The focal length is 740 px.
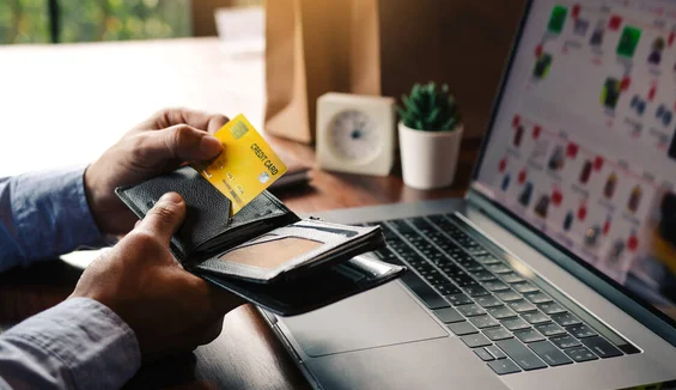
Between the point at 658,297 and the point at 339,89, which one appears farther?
the point at 339,89

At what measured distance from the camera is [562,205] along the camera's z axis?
92cm

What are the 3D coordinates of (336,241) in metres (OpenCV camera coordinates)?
(0.00, 0.04, 0.63)

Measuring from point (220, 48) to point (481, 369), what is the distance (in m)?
1.49

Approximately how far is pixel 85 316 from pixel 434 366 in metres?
0.31

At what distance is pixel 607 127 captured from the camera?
0.88 meters

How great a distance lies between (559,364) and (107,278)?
1.39 feet

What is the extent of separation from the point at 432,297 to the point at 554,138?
30 cm

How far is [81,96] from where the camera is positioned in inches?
62.4

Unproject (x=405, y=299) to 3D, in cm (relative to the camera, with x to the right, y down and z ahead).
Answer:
(7, 11, 80)

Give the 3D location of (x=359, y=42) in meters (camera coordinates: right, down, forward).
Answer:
(0.04, -0.26, 1.27)

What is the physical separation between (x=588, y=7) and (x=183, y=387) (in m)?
0.66

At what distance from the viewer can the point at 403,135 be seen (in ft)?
3.81

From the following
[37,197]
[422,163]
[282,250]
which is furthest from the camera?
[422,163]

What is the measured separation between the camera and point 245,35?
1962 millimetres

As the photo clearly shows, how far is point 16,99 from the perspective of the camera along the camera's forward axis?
1.54 m

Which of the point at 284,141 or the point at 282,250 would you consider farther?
the point at 284,141

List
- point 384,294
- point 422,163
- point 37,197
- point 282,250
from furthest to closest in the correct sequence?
point 422,163 > point 37,197 > point 384,294 > point 282,250

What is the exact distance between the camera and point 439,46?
128 centimetres

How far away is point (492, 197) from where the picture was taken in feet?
3.39

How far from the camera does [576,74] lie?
938 millimetres

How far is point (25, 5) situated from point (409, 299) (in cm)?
323
